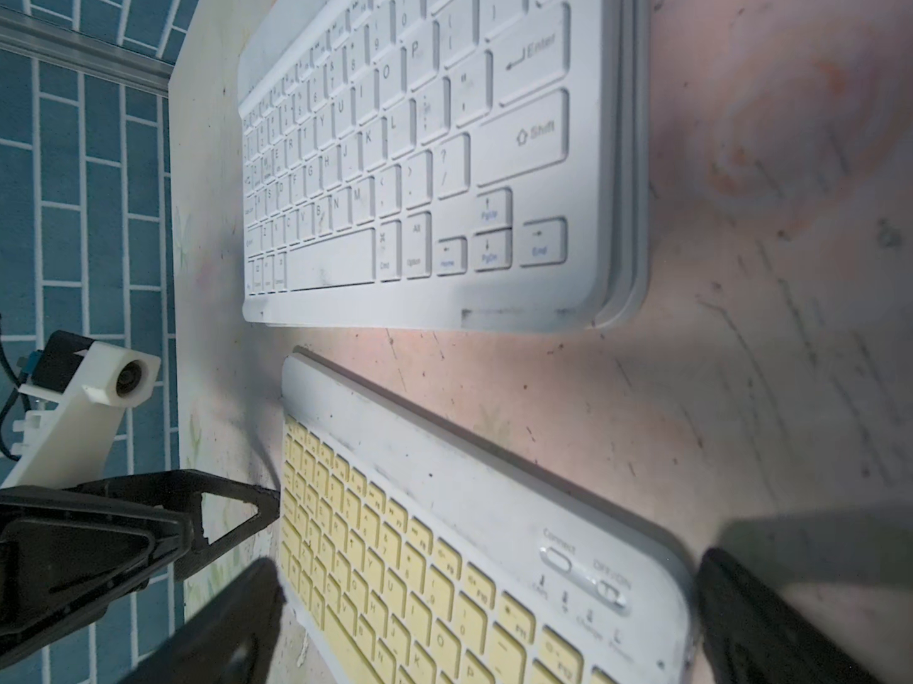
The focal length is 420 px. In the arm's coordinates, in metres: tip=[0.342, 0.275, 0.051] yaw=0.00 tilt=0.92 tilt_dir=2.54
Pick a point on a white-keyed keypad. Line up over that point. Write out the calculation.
White-keyed keypad: pixel (424, 134)
Going straight down, the gripper lands at: (570, 525)
Gap right in the picture ≈ -0.036 m
Gap up in the picture ≈ 0.106 m
Picture right, in the arm's axes = (cos(yaw), sin(yaw)) = (cos(0.00), sin(0.00)) = (1.000, 0.000)
Picture up, in the arm's axes = (-sin(yaw), cos(yaw)) = (0.000, 1.000)
Move = gap right * picture right + gap up * picture up = -0.036 * (1.000, 0.000) + 0.106 * (0.000, 1.000) = (-0.036, 0.106) m
Goal = tip + move = (0.342, 0.275) + (-0.036, 0.106) = (0.306, 0.381) m
Distance to move = sqrt((-0.036)^2 + 0.106^2) = 0.112 m
Lined up before the move (within 0.02 m)? 0.112 >= 0.02, so no
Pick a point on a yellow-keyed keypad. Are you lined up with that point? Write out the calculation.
Yellow-keyed keypad: pixel (457, 559)
Going straight down, the gripper lands at: (570, 525)
Gap right in the picture ≈ -0.047 m
Gap up in the picture ≈ -0.026 m
Picture right, in the arm's axes = (cos(yaw), sin(yaw)) = (cos(0.00), sin(0.00)) = (1.000, 0.000)
Picture up, in the arm's axes = (-sin(yaw), cos(yaw)) = (0.000, 1.000)
Move = gap right * picture right + gap up * picture up = -0.047 * (1.000, 0.000) + (-0.026) * (0.000, 1.000) = (-0.047, -0.026) m
Goal = tip + move = (0.342, 0.275) + (-0.047, -0.026) = (0.295, 0.249) m
Distance to move = sqrt((-0.047)^2 + (-0.026)^2) = 0.054 m
Lined up (within 0.02 m)? 0.054 >= 0.02, so no
